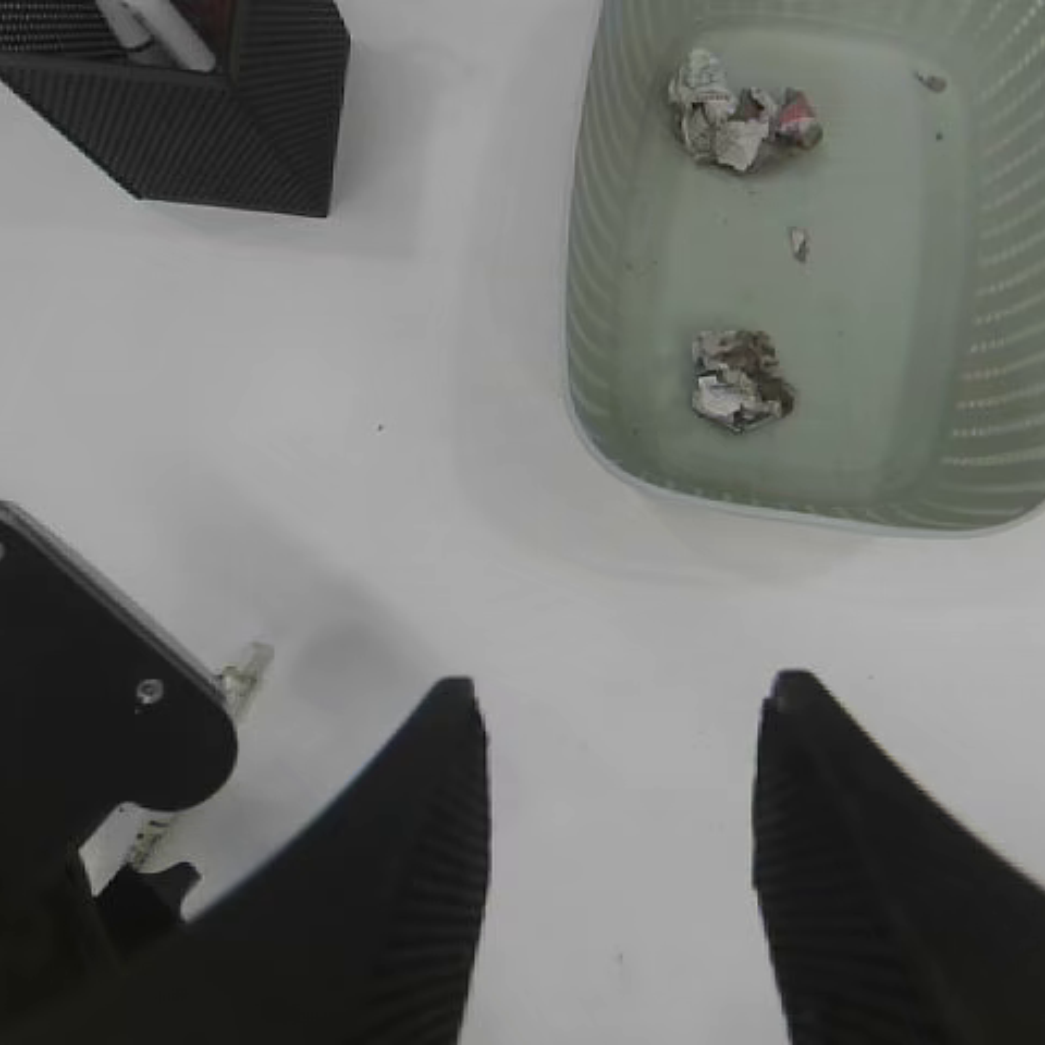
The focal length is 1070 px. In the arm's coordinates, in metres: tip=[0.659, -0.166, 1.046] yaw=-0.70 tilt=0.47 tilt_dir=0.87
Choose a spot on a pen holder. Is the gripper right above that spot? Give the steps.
Pen holder: pixel (238, 136)
Where the gripper would land: (603, 582)
Gap right in the picture ≈ -0.109 m
Gap up in the picture ≈ 0.139 m
Picture right, in the arm's axes = (cos(yaw), sin(yaw)) = (cos(-0.70), sin(-0.70)) = (0.765, -0.644)
Picture up, in the arm's axes = (-sin(yaw), cos(yaw)) = (0.644, 0.765)
Move = gap right · picture right + gap up · picture up = -0.109 · (0.765, -0.644) + 0.139 · (0.644, 0.765) = (0.006, 0.177) m
Target = tip + move = (0.659, -0.166) + (0.006, 0.177) = (0.665, 0.011) m
Length of the move = √(0.006² + 0.177²) = 0.177 m
Lined up (within 0.02 m)? 0.177 ≥ 0.02, so no
